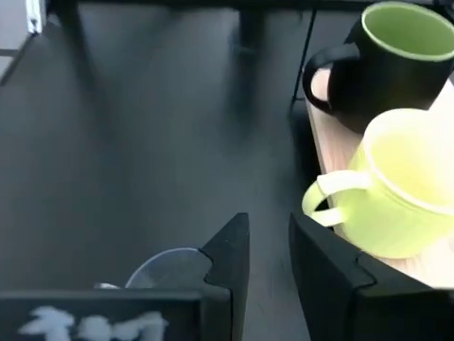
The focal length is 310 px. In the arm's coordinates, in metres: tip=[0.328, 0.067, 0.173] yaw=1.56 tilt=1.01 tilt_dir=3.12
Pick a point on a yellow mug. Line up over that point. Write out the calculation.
Yellow mug: pixel (393, 193)
Going straight down, the gripper lands at: (246, 324)
Error right in the picture ≈ 0.080 m
Error up in the picture ≈ 0.047 m
Picture right, in the arm's axes = (cos(yaw), sin(yaw)) = (cos(1.56), sin(1.56)) = (0.011, 1.000)
Picture up, in the arm's axes = (-sin(yaw), cos(yaw)) = (-1.000, 0.011)
Move = error right * picture right + error up * picture up = 0.080 * (0.011, 1.000) + 0.047 * (-1.000, 0.011) = (-0.046, 0.081) m
Goal = tip + move = (0.328, 0.067) + (-0.046, 0.081) = (0.282, 0.148) m
Length of the move = sqrt((-0.046)^2 + 0.081^2) = 0.093 m
Already lined up (within 0.02 m)? 0.093 >= 0.02, so no
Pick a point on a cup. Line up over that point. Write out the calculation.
Cup: pixel (393, 61)
Going straight down, the gripper lands at: (246, 324)
Error right in the picture ≈ 0.109 m
Error up in the picture ≈ 0.160 m
Picture right, in the arm's axes = (cos(yaw), sin(yaw)) = (cos(1.56), sin(1.56)) = (0.011, 1.000)
Picture up, in the arm's axes = (-sin(yaw), cos(yaw)) = (-1.000, 0.011)
Move = error right * picture right + error up * picture up = 0.109 * (0.011, 1.000) + 0.160 * (-1.000, 0.011) = (-0.159, 0.111) m
Goal = tip + move = (0.328, 0.067) + (-0.159, 0.111) = (0.169, 0.178) m
Length of the move = sqrt((-0.159)^2 + 0.111^2) = 0.194 m
Already lined up (within 0.02 m)? 0.194 >= 0.02, so no
